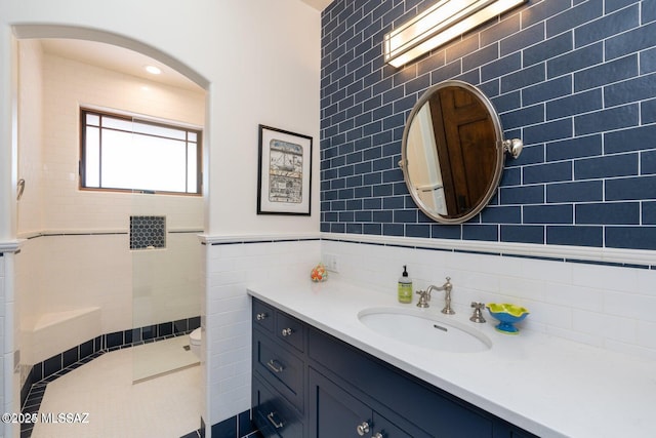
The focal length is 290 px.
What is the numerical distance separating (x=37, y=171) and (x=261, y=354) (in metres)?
2.35

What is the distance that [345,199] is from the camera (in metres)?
1.98

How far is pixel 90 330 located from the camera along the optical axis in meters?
2.61

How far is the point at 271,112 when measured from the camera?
1.92 m

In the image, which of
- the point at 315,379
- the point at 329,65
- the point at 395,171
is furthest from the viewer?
the point at 329,65

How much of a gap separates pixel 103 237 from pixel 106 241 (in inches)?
1.8

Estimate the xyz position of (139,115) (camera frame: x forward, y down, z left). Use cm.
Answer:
(293, -106, 193)

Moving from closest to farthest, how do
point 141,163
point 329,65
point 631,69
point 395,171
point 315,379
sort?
point 631,69 < point 315,379 < point 395,171 < point 329,65 < point 141,163

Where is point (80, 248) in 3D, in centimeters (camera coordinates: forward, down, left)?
(264, 28, 230)

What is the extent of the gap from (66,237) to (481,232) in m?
3.32

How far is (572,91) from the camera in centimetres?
102

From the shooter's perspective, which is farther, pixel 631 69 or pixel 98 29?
pixel 98 29

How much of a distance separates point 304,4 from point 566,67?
1839 mm

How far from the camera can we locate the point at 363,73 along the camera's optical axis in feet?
6.12

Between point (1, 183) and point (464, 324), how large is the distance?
204cm

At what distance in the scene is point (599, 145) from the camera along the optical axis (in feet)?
3.18

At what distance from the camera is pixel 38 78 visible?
231cm

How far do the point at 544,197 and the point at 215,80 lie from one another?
1.77 metres

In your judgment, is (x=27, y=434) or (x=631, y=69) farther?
(x=27, y=434)

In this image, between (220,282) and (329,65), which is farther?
(329,65)

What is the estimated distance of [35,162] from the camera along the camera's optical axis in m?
2.22

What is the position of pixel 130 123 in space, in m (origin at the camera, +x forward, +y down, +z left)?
(2.93, -0.98, 2.03)

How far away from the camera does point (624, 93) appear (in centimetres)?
92
